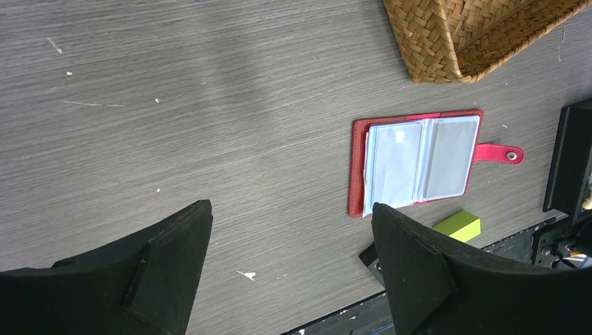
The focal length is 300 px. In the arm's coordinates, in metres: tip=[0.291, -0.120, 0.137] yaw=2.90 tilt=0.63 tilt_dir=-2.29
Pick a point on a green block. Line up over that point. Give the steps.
Green block: pixel (461, 226)
Going straight down, the gripper lands at: (245, 145)
Offset right in the picture: about 0.251 m
Offset up in the picture: about -0.115 m
Picture right, in the arm's axes = (cos(yaw), sin(yaw)) = (cos(2.90), sin(2.90)) = (-0.971, 0.239)
Picture up, in the arm's axes = (-sin(yaw), cos(yaw)) = (-0.239, -0.971)
Move = offset right * picture right + offset up * picture up = 0.251 * (-0.971, 0.239) + (-0.115) * (-0.239, -0.971) = (-0.216, 0.172) m
Goal = tip + move = (0.291, -0.120) + (-0.216, 0.172) = (0.075, 0.052) m
Distance to move = sqrt((-0.216)^2 + 0.172^2) = 0.276 m
Lined up already (within 0.02 m)? 0.276 >= 0.02, so no
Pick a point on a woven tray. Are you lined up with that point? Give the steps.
Woven tray: pixel (459, 36)
Going straight down, the gripper lands at: (245, 145)
Offset right in the picture: about 0.210 m
Offset up in the picture: about 0.094 m
Picture right, in the arm's axes = (cos(yaw), sin(yaw)) = (cos(2.90), sin(2.90)) = (-0.971, 0.239)
Picture up, in the arm's axes = (-sin(yaw), cos(yaw)) = (-0.239, -0.971)
Move = offset right * picture right + offset up * picture up = 0.210 * (-0.971, 0.239) + 0.094 * (-0.239, -0.971) = (-0.226, -0.041) m
Goal = tip + move = (0.291, -0.120) + (-0.226, -0.041) = (0.065, -0.161) m
Distance to move = sqrt((-0.226)^2 + (-0.041)^2) = 0.230 m
Lined up (within 0.02 m)? 0.230 >= 0.02, so no
